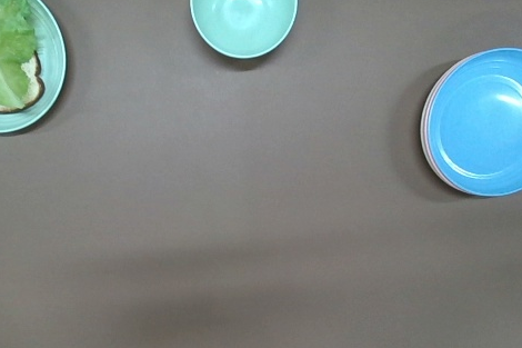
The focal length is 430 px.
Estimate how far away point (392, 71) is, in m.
0.598
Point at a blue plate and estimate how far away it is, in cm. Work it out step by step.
Position in the image: (493, 128)
Endpoints: (493, 50), (493, 195)
Apparent span = 195 - 50 = 145 px
Physical span ≈ 19.6 cm
Distance from the camera = focal length * physical span / apparent span = 430 * 19.6 / 145 = 58.1 cm
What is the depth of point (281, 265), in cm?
64.6
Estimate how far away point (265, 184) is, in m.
0.624
